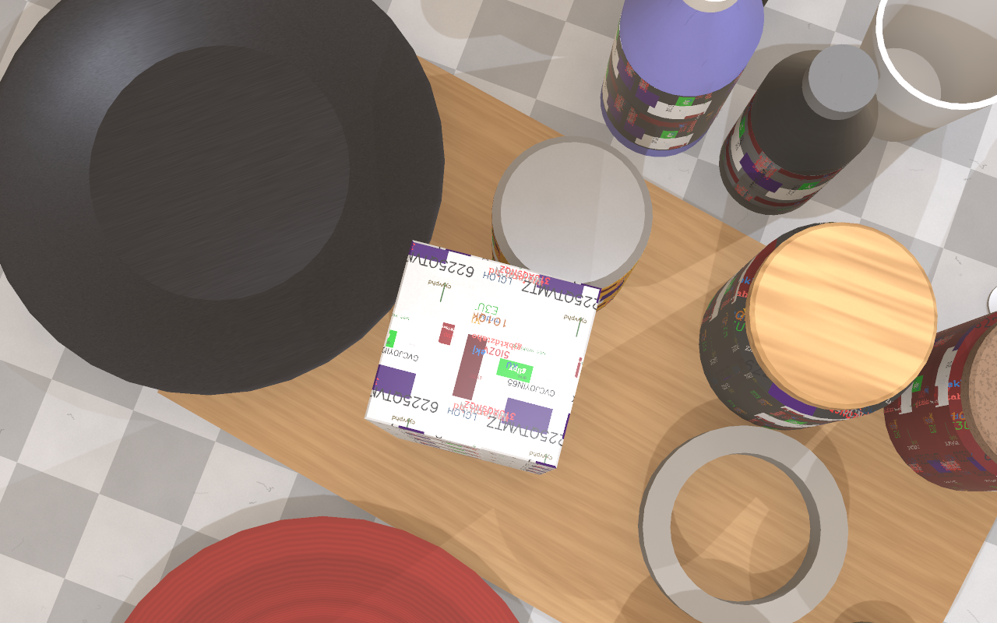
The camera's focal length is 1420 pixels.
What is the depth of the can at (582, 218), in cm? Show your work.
Physical span ≈ 7.3 cm
Opposite edges: (501, 178), (644, 249)
Apparent span = √((644 - 501)² + (249 - 178)²) = 160 px
Depth = focal length · physical span / apparent span = 1420 · 7.3 / 160 = 64.8 cm
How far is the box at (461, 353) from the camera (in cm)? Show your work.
Physical span ≈ 7.6 cm
Opposite edges: (387, 334), (577, 383)
Apparent span = √((577 - 387)² + (383 - 334)²) = 196 px
Depth = focal length · physical span / apparent span = 1420 · 7.6 / 196 = 55.1 cm
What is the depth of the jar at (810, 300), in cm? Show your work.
Physical span ≈ 8.7 cm
Opposite edges: (793, 230), (840, 419)
Apparent span = √((840 - 793)² + (419 - 230)²) = 195 px
Depth = focal length · physical span / apparent span = 1420 · 8.7 / 195 = 63.4 cm
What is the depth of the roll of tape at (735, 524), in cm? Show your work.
Physical span ≈ 10.5 cm
Opposite edges: (638, 524), (847, 524)
Apparent span = 847 - 638 = 209 px
Depth = focal length · physical span / apparent span = 1420 · 10.5 / 209 = 71.3 cm
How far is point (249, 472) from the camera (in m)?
0.743
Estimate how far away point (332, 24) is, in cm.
75.7
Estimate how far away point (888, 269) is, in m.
0.618
